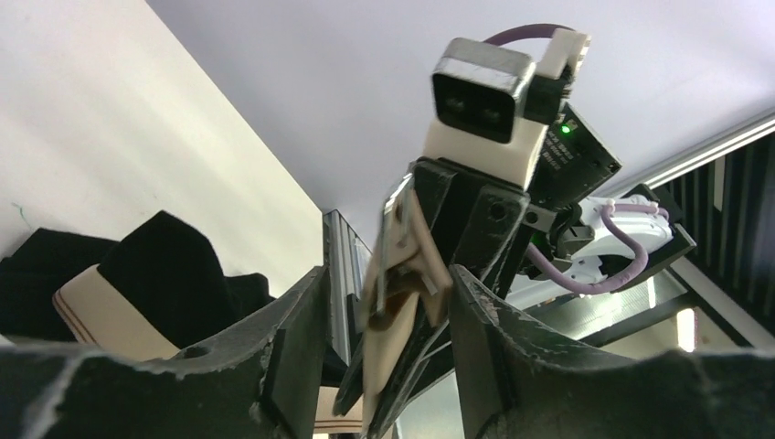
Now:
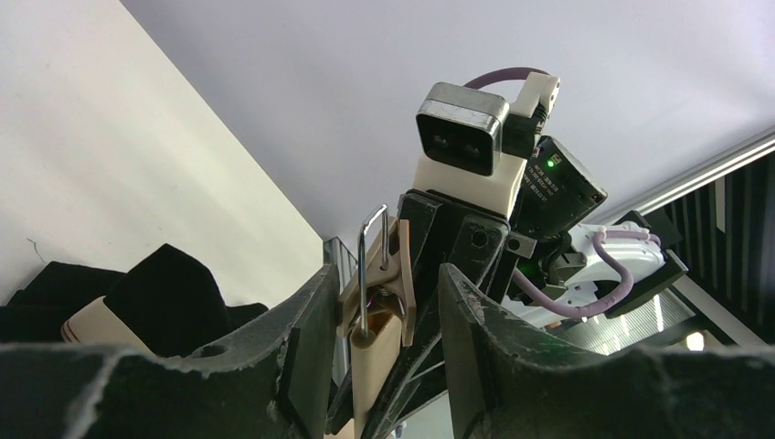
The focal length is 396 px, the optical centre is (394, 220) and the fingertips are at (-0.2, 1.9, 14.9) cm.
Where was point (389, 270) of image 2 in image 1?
[407, 246]
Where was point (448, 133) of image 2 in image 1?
[466, 95]
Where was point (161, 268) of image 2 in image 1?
[156, 237]
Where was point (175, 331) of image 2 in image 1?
[172, 300]
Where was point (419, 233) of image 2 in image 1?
[431, 205]
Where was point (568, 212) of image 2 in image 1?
[582, 182]
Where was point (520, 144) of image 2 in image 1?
[544, 108]
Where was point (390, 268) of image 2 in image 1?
[409, 244]
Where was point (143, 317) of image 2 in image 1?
[138, 286]
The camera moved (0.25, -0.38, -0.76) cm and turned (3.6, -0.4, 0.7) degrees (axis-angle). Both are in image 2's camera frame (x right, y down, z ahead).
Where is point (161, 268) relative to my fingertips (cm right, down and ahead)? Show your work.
Same point in image 1: (156, 237)
Lens distortion: small
Without the rotation = (156, 237) rotated by (-3.6, 0.4, -0.7) degrees = (159, 265)
Parallax in y = 265 - 268 = -3 px, too small to triangulate
Depth ~ 22.0 cm
Right of the camera ~ -13.1 cm
Down from the camera ~ 2.7 cm
Offset = (right, down, depth) - fingertips = (-13.1, 2.7, 22.0) - (-0.2, 1.9, 14.9) = (-12.9, 0.8, 7.1) cm
Would closing now pinch that exact spot? no
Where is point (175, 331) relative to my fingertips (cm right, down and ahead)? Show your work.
Same point in image 1: (172, 300)
Lens distortion: small
Without the rotation = (172, 300) rotated by (-3.6, 0.4, -0.7) degrees = (173, 329)
Parallax in x = 173 - 175 = -2 px, too small to triangulate
Depth ~ 21.7 cm
Right of the camera ~ -12.2 cm
Down from the camera ~ 6.1 cm
Offset = (right, down, depth) - fingertips = (-12.2, 6.1, 21.7) - (-0.2, 1.9, 14.9) = (-12.0, 4.2, 6.8) cm
Would closing now pinch that exact spot? no
